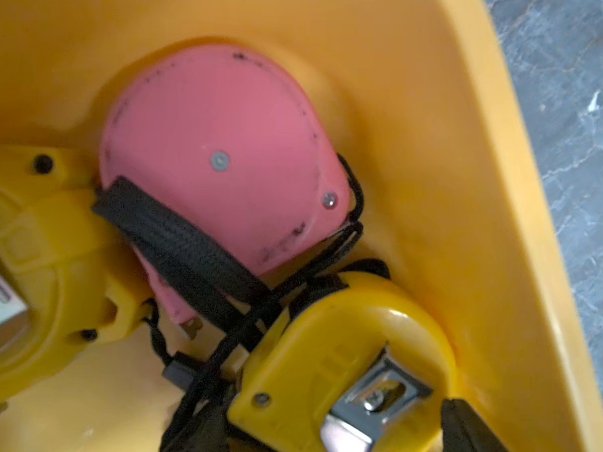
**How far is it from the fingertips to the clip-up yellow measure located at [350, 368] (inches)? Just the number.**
0.7

